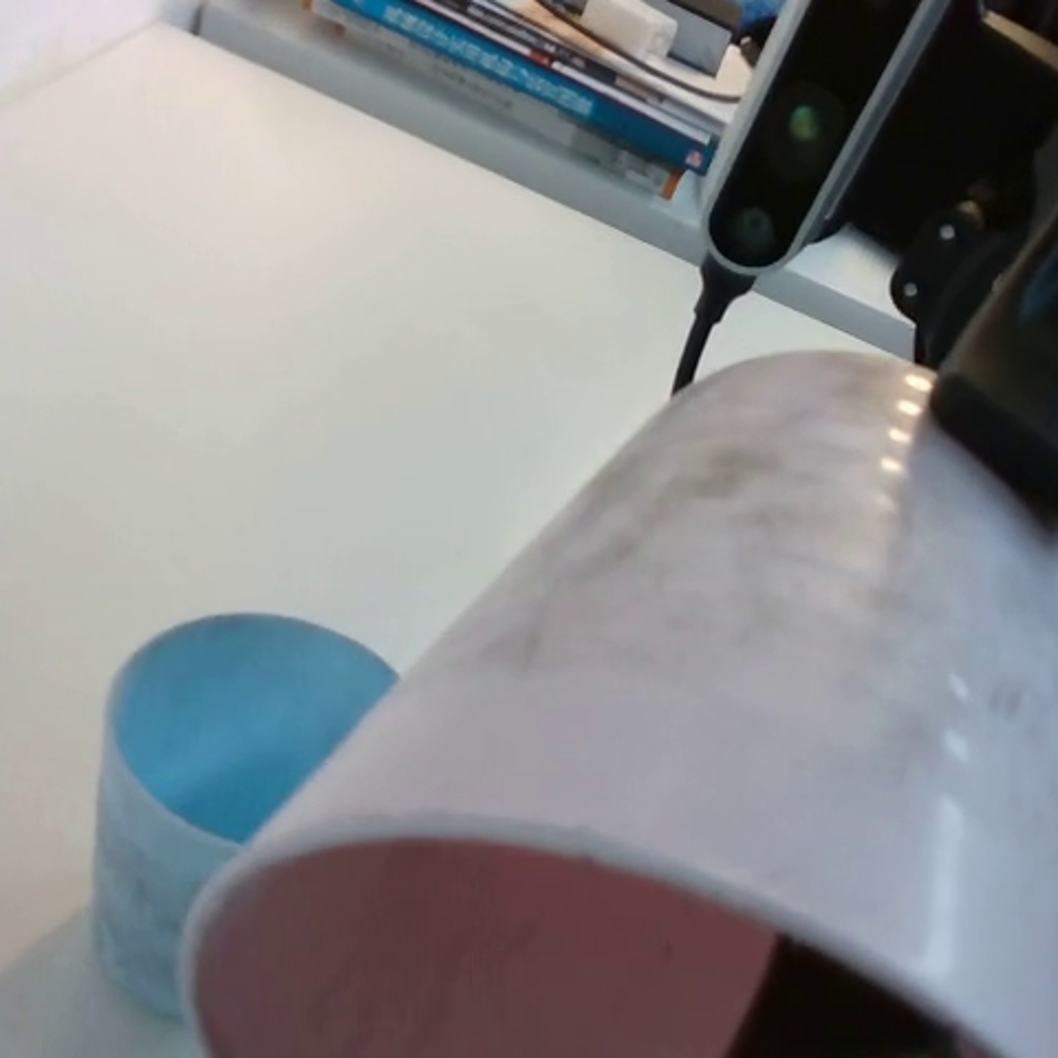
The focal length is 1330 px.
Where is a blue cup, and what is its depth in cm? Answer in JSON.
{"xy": [228, 710], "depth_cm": 36.8}
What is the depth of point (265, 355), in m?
0.688
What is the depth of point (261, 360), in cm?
68.2
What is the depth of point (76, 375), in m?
0.607
